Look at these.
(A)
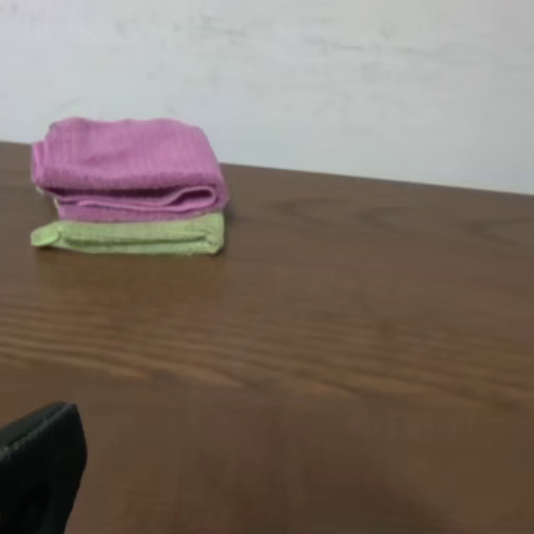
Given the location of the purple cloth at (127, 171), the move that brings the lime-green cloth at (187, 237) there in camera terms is 48 mm to the left, 55 mm up and 10 mm back.
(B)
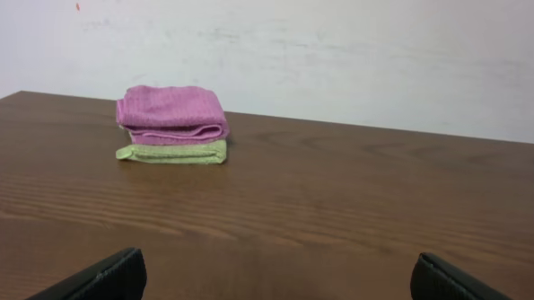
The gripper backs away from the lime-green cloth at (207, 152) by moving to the right.
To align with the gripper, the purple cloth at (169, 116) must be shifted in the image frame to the right.
